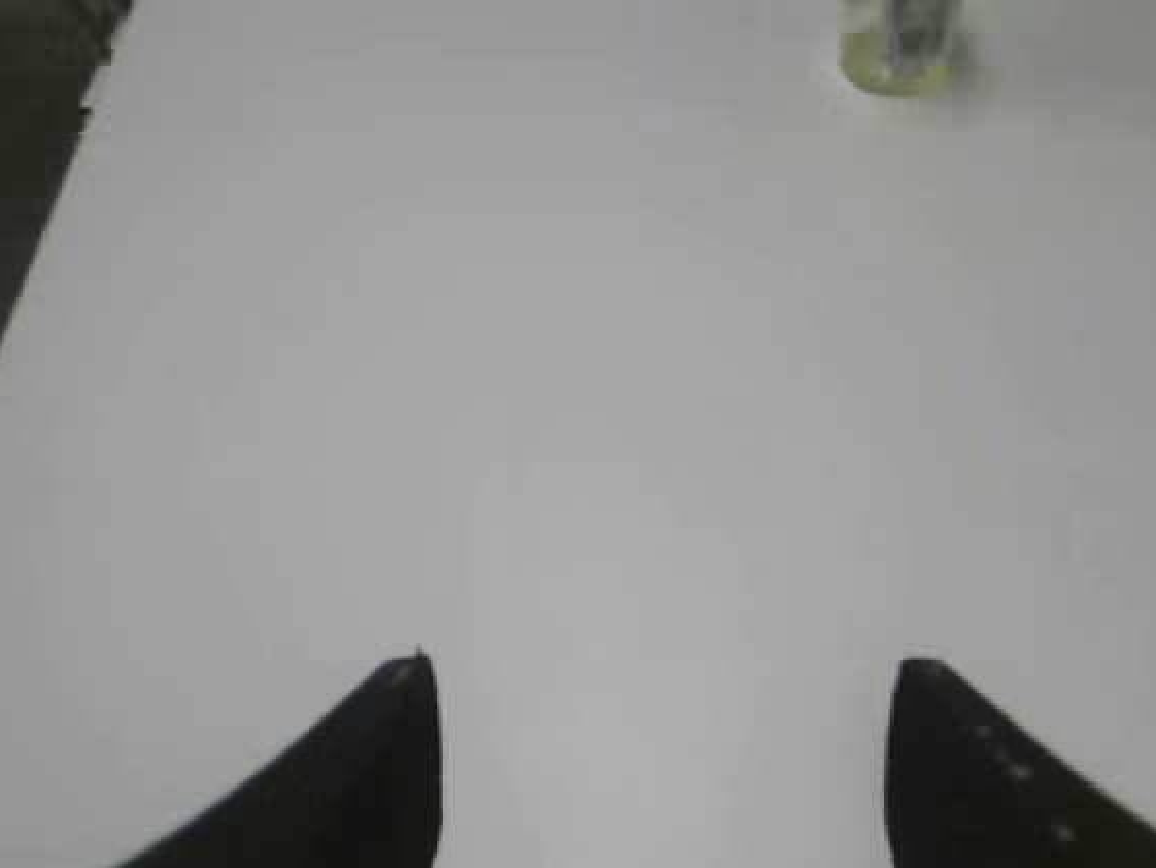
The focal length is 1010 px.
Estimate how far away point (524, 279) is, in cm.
44.5
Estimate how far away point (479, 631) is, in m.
0.362
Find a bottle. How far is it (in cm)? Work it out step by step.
Location: (893, 40)
Opposite edges: (841, 47), (948, 47)
Size in the image = 948 − 841 = 107 px
True size ≈ 5.1 cm
Depth = focal length × true size / size in the image = 1010 × 5.1 / 107 = 48.1 cm
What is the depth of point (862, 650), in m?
0.346
